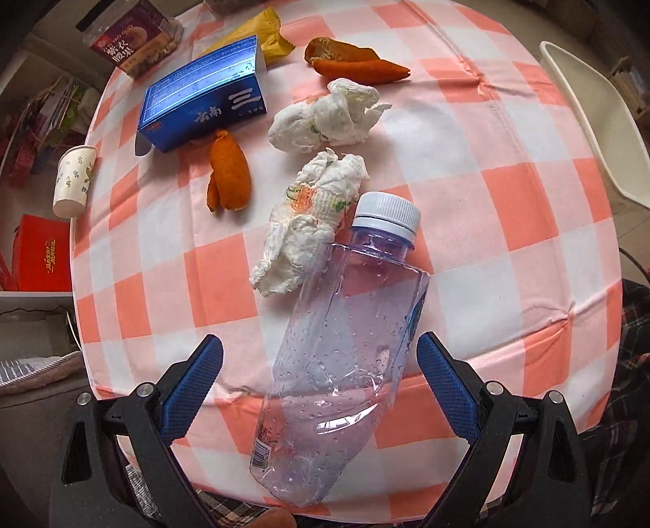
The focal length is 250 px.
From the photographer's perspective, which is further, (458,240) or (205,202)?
(205,202)

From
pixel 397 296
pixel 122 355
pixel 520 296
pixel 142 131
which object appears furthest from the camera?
pixel 122 355

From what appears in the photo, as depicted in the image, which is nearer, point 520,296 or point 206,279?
point 520,296

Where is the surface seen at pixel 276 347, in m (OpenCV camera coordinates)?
(-0.028, 0.051, 0.155)

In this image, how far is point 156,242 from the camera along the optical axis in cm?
18.2

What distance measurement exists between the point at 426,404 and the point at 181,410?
0.140 meters

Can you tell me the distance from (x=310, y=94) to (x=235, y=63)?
65 millimetres

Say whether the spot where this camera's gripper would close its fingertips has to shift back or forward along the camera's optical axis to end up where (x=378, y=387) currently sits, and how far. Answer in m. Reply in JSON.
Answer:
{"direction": "back", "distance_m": 0.029}

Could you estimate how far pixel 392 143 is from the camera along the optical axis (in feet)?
0.481

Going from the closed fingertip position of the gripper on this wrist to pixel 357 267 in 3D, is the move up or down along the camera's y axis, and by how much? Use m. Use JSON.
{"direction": "up", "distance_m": 0.036}

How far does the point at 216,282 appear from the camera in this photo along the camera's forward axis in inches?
6.55

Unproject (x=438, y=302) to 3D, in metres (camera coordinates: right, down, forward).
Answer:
(0.070, 0.020, 0.137)

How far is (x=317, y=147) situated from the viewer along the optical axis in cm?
14.5

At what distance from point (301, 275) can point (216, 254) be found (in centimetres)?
7.3

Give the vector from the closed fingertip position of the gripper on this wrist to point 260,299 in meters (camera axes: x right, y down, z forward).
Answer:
(-0.038, -0.015, 0.028)

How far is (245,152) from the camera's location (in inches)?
6.62

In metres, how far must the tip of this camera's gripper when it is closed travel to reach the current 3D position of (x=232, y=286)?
0.072

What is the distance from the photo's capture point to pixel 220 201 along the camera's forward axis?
0.158m

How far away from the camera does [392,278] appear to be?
0.341 feet

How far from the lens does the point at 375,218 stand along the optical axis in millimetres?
107

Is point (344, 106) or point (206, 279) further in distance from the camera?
point (206, 279)

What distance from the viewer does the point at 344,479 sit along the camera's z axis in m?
0.141

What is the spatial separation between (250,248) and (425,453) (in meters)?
0.192

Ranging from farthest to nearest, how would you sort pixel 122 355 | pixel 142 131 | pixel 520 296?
pixel 122 355, pixel 142 131, pixel 520 296

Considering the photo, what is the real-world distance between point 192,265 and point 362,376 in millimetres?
144

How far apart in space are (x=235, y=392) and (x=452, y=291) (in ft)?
0.532

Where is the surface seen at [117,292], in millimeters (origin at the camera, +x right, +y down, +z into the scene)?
(-207, 24, 193)
